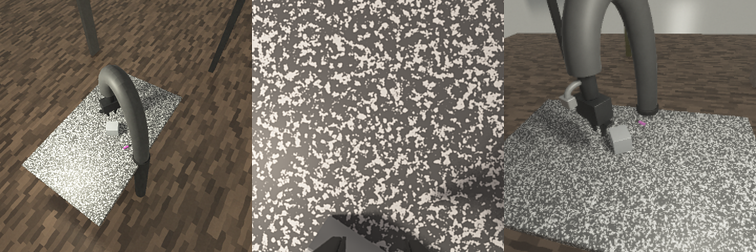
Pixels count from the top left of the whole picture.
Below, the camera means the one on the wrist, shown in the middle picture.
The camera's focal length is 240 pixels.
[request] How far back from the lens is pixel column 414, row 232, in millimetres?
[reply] 198 millimetres
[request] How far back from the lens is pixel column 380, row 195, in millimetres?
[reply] 199 millimetres
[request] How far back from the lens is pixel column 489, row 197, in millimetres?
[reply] 196 millimetres
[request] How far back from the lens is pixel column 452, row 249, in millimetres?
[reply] 196 millimetres
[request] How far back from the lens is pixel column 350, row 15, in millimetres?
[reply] 203 millimetres
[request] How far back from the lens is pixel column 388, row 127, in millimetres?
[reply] 200 millimetres
